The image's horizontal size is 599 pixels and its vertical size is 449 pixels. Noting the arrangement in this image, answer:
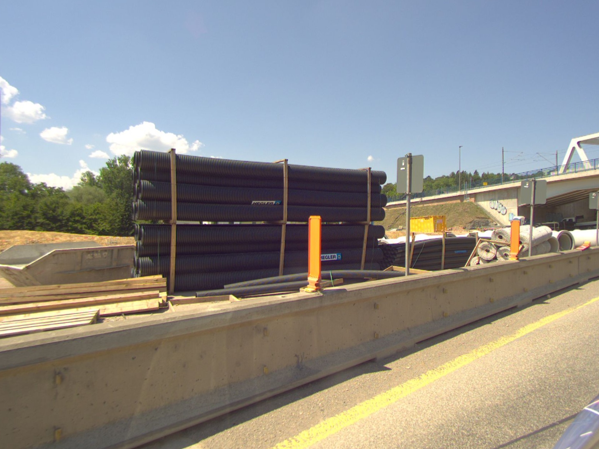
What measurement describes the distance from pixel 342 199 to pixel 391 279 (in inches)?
85.9

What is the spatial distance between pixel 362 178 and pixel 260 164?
2.78 metres

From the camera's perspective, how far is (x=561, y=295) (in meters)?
7.73

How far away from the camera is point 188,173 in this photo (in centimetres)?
761

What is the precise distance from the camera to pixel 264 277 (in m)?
8.43

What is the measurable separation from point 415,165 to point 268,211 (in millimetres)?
3716

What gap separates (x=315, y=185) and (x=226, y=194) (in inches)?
91.4

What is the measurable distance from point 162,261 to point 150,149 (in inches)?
82.0

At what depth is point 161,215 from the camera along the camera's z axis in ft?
23.4

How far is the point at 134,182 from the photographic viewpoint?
744cm

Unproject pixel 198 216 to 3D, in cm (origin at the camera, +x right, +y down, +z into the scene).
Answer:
(-200, -17, 752)

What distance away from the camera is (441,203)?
71558 millimetres

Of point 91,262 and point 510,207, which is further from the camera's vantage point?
point 510,207

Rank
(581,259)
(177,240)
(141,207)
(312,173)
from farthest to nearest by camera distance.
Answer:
(581,259) → (312,173) → (177,240) → (141,207)

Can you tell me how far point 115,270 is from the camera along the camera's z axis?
1039 cm

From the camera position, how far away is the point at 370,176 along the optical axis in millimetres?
9702

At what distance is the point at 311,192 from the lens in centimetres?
884

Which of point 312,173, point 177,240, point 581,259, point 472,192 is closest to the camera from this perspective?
point 177,240

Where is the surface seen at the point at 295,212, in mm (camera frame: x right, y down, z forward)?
(-94, -259, 8601)

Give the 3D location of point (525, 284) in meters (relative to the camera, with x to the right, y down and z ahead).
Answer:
(4.14, 1.05, 7.10)

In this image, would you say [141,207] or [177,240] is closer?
[141,207]

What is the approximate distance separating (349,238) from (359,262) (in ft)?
2.17

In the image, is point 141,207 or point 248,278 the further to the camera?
point 248,278
